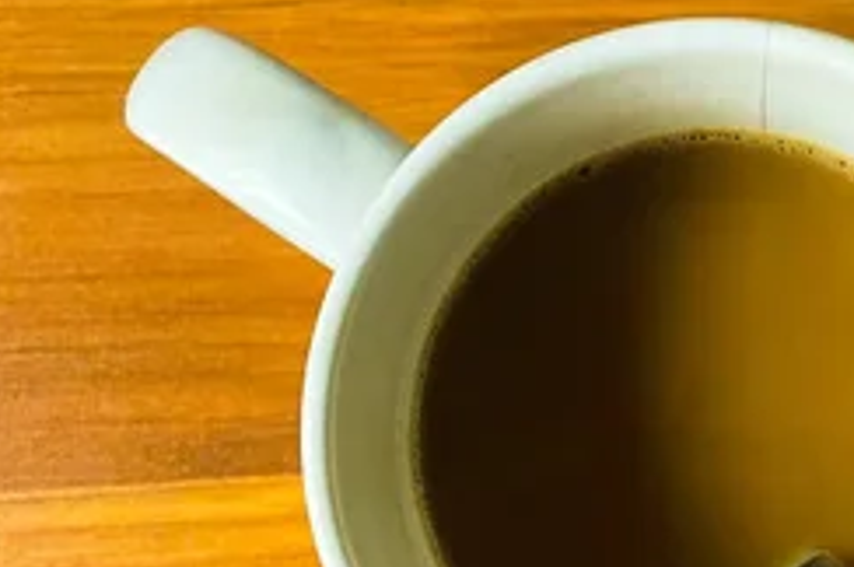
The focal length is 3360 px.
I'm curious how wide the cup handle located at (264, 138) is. About 0.6 in
